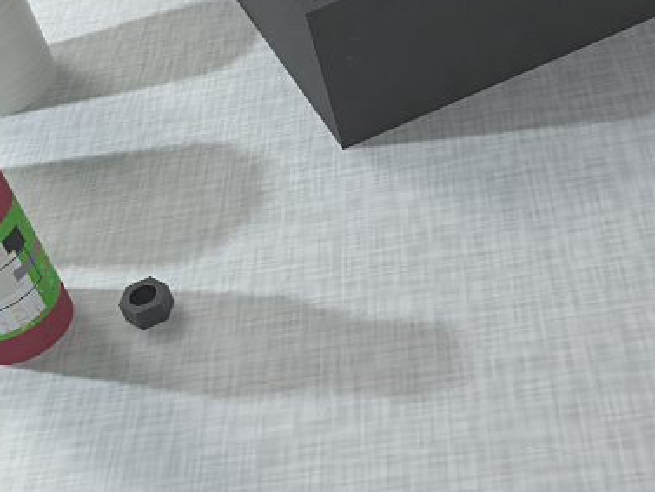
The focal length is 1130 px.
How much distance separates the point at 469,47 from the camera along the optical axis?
1.730 feet

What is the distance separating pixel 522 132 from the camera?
1.684 ft

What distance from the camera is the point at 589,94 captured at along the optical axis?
52.3 centimetres

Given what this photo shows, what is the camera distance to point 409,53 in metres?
0.52

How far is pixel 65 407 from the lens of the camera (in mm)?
452
